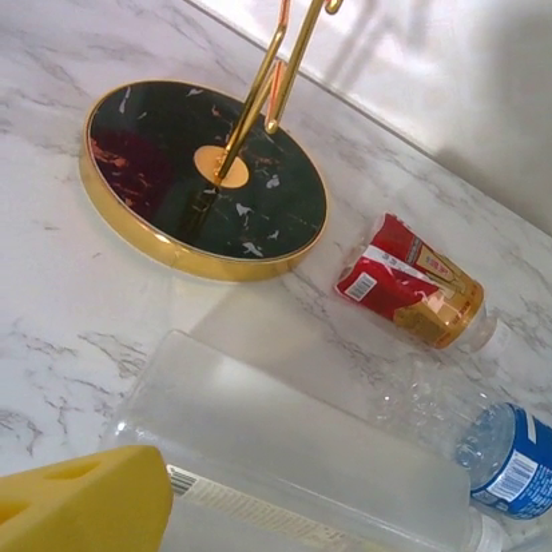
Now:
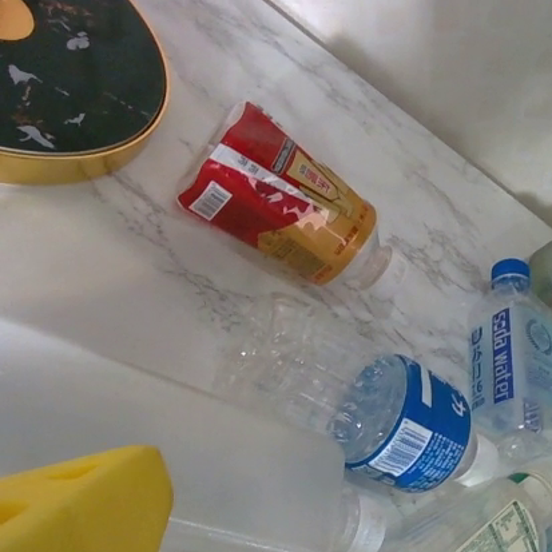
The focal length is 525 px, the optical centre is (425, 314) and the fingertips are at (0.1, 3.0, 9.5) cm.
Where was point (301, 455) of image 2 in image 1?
[439, 471]
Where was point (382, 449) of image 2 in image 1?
[498, 477]
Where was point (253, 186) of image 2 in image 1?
[392, 274]
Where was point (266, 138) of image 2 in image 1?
[401, 238]
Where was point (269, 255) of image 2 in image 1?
[400, 327]
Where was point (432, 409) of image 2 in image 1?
[537, 445]
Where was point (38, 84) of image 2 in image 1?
[252, 214]
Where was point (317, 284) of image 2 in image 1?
[437, 348]
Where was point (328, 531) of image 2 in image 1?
[460, 533]
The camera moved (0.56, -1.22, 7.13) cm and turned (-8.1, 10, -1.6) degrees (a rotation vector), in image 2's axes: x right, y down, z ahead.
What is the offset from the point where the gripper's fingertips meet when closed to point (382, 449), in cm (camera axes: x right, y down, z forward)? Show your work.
In image 1: (498, 477)
Lens distortion: small
Without the rotation = (498, 477) rotated by (8.1, -10, 1.6) degrees = (402, 398)
Parallax in y = 398 - 449 = -51 px
Pixels from centre = 398 - 314 = 84 px
Depth = (focal length × move down - pixels from centre × move ahead) / parallax = (525 × (-1.22) - 84 × 7.13) / (-51) = (-640.5 - 598.92) / (-51) = -1239.42 / (-51) = 24.3 cm
Right of the camera = (x - centre x) × depth / focal length = (382 - 425) × 24.3 / 525 = -2.0 cm
Down from the camera = (y - centre y) × depth / focal length = (449 - 314) × 24.3 / 525 = 6.2 cm
Offset = (right, down, depth) - fingertips = (-2.0, 6.2, 24.3) - (0.1, 3.0, 9.5) = (-2.1, 3.2, 14.8) cm
If I closed now, would that point be between the fingertips? no
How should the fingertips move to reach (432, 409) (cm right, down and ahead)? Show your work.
In image 1: (537, 445)
Lens distortion: small
Without the rotation = (537, 445) rotated by (8.1, -10, 1.6) degrees = (440, 368)
Parallax in y = 368 - 409 = -41 px
Pixels from centre = 368 - 314 = 54 px
Depth = (focal length × move down - pixels from centre × move ahead) / parallax = (525 × (-1.22) - 54 × 7.13) / (-41) = (-640.5 - 385.02) / (-41) = -1025.52 / (-41) = 25.0 cm
Right of the camera = (x - centre x) × depth / focal length = (432 - 425) × 25.0 / 525 = 0.3 cm
Down from the camera = (y - centre y) × depth / focal length = (409 - 314) × 25.0 / 525 = 4.5 cm
Offset = (right, down, depth) - fingertips = (0.3, 4.5, 25.0) - (0.1, 3.0, 9.5) = (0.2, 1.5, 15.5) cm
If I closed now, would that point be between the fingertips? no
